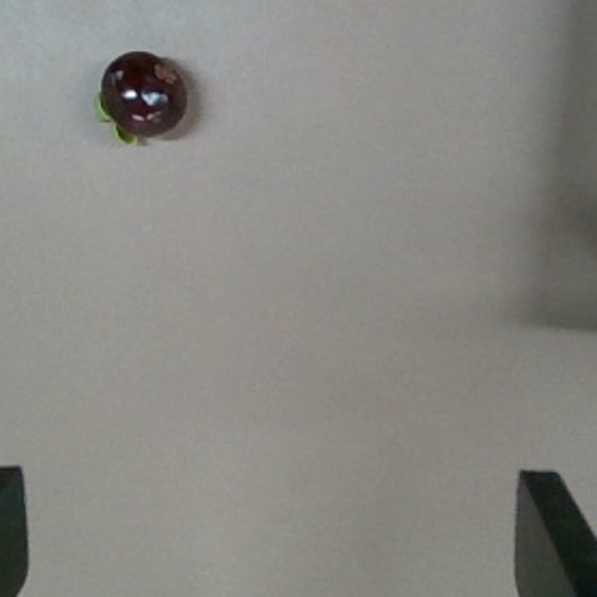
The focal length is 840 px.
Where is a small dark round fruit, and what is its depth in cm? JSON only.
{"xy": [140, 86], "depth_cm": 57.4}
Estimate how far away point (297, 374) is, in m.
0.65
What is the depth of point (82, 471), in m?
0.66
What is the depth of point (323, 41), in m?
0.61
